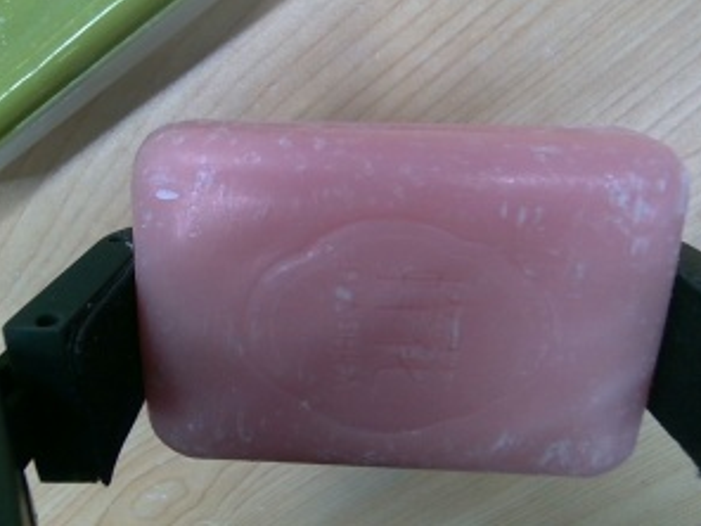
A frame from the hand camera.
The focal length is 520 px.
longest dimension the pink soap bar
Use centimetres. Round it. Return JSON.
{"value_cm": 7}
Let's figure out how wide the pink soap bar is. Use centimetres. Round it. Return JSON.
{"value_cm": 5}
